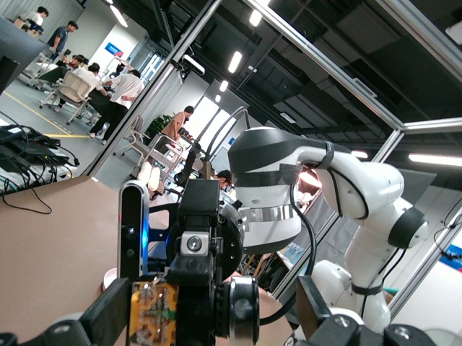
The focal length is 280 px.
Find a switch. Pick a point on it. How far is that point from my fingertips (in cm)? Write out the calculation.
Where the fingertips would meet: at (215, 281), depth ~ 16.4 cm
Switch: at (155, 315), depth ~ 13.9 cm
Forward = object depth - fingertip depth = 13.9 - 16.4 = -2.5 cm
Right of the fingertips ~ -2.9 cm
Down from the fingertips ~ 0.8 cm
Total distance = sqrt(forward**2 + right**2 + down**2) = sqrt((-2.5)**2 + (-2.9)**2 + 0.8**2) = 3.9 cm
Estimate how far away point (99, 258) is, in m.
0.854
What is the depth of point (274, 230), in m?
0.421
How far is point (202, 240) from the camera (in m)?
0.159
